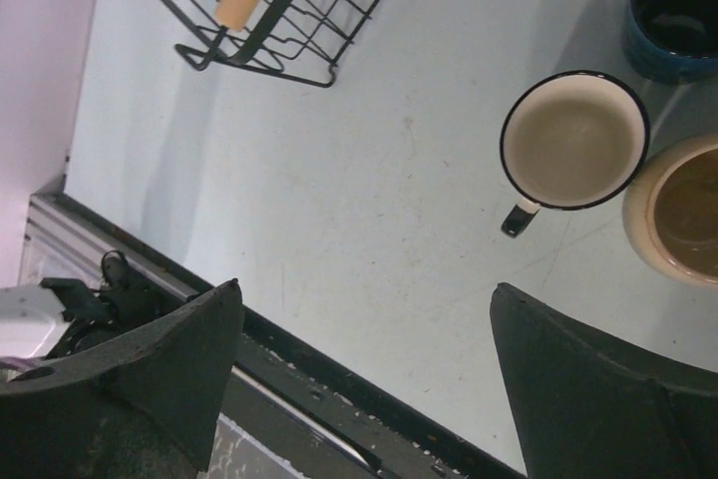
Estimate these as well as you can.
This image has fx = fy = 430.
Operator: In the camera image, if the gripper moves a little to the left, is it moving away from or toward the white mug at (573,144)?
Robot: Away from
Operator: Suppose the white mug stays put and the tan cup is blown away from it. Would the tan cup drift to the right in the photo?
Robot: Yes
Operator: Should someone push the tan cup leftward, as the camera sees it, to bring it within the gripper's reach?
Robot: Yes
